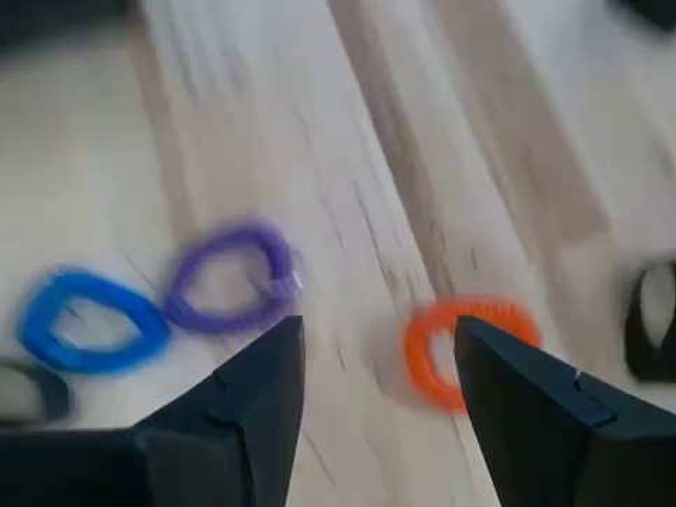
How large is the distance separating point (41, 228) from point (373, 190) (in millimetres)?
145

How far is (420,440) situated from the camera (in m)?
0.18

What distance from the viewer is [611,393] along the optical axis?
6.7cm

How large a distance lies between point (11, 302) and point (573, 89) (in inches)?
10.71

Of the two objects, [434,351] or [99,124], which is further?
[99,124]

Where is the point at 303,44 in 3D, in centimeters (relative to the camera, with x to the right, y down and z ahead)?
(-1.7, -10.2, 22.3)

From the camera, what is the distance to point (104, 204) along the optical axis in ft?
0.66

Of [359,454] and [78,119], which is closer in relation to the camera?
[359,454]

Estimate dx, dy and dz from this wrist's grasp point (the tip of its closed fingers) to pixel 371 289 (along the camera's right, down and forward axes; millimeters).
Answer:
(2, -3, 85)

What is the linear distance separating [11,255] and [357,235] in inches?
5.80

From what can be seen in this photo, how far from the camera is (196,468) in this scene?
0.04m

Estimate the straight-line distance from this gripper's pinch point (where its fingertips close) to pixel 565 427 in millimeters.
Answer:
51

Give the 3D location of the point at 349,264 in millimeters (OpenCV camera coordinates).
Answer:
(5, 5, 196)

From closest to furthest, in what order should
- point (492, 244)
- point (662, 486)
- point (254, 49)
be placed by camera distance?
point (662, 486) < point (492, 244) < point (254, 49)

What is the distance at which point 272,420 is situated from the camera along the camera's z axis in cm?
7.2

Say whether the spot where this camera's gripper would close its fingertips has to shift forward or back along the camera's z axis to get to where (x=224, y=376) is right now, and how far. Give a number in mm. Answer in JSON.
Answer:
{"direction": "back", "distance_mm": 36}

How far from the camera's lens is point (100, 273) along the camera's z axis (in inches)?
7.59

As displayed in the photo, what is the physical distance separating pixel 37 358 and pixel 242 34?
0.17m

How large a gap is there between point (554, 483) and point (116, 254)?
0.604ft

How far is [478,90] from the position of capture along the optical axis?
0.22 metres

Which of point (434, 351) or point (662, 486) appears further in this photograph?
point (434, 351)

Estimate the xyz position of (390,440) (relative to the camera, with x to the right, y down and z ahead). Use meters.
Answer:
(0.021, 0.074, 0.179)

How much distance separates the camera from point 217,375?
2.92 inches

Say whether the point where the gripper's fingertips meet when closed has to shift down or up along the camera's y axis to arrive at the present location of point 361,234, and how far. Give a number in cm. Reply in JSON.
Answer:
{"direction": "up", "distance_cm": 2.7}

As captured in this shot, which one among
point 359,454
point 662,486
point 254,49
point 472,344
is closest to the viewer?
point 662,486

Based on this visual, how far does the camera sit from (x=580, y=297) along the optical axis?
0.19 meters

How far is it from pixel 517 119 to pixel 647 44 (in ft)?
0.28
